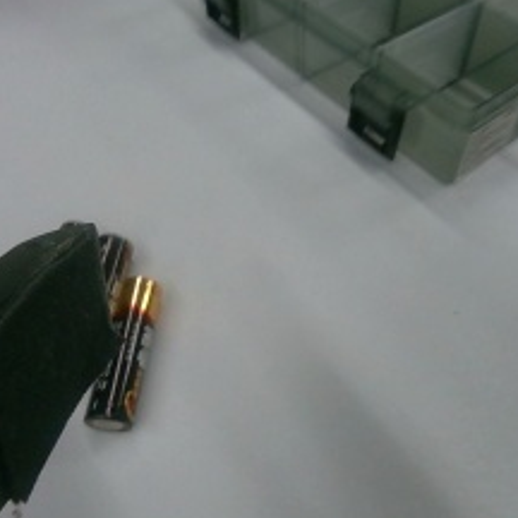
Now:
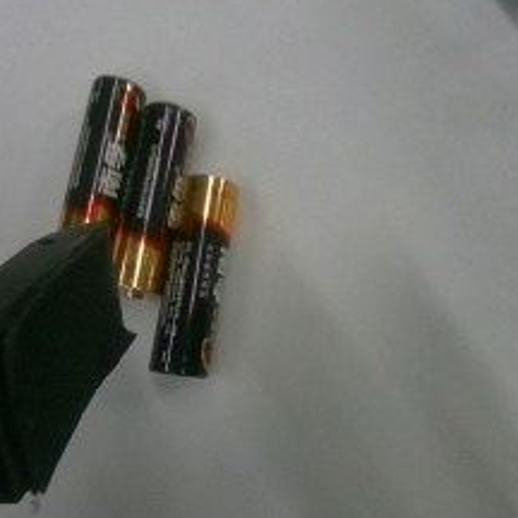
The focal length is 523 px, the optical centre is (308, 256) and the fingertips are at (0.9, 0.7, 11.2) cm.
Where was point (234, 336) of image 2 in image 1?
[157, 396]
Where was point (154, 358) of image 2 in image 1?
[88, 408]
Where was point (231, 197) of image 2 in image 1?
[156, 293]
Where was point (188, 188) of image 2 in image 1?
[122, 287]
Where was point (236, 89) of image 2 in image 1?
[164, 226]
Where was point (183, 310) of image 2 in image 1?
[112, 369]
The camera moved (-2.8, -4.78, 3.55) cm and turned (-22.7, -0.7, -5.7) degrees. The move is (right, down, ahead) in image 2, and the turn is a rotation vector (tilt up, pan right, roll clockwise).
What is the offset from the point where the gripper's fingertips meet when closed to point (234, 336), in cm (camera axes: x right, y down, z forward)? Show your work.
Same point in image 1: (157, 396)
Lens distortion: small
Without the rotation = (157, 396) rotated by (22.7, 0.7, 5.7) degrees = (164, 170)
Parallax in y = 170 - 336 = -166 px
Pixels from centre = 170 - 256 = -86 px
Depth = (focal length * move down - pixels from centre * move ahead) / parallax = (523 * (-4.78) - (-86) * 3.55) / (-166) = (-2499.94 - (-305.3)) / (-166) = -2194.64 / (-166) = 13.2 cm
Right of the camera = (x - centre x) * depth / focal length = (234 - 308) * 13.2 / 523 = -1.9 cm
Down from the camera = (y - centre y) * depth / focal length = (336 - 256) * 13.2 / 523 = 2.0 cm
Offset = (right, down, depth) - fingertips = (-1.9, 2.0, 13.2) - (0.9, 0.7, 11.2) = (-2.8, 1.3, 2.0) cm
Between the fingers? no
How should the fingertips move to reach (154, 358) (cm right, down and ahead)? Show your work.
Same point in image 1: (88, 408)
Lens distortion: small
Without the rotation = (88, 408) rotated by (22.7, 0.7, 5.7) degrees = (98, 175)
Parallax in y = 175 - 358 = -183 px
Pixels from centre = 175 - 256 = -81 px
Depth = (focal length * move down - pixels from centre * move ahead) / parallax = (523 * (-4.78) - (-81) * 3.55) / (-183) = (-2499.94 - (-287.55)) / (-183) = -2212.39 / (-183) = 12.1 cm
Right of the camera = (x - centre x) * depth / focal length = (154 - 308) * 12.1 / 523 = -3.6 cm
Down from the camera = (y - centre y) * depth / focal length = (358 - 256) * 12.1 / 523 = 2.4 cm
Offset = (right, down, depth) - fingertips = (-3.6, 2.4, 12.1) - (0.9, 0.7, 11.2) = (-4.5, 1.7, 0.9) cm
Between the fingers? no
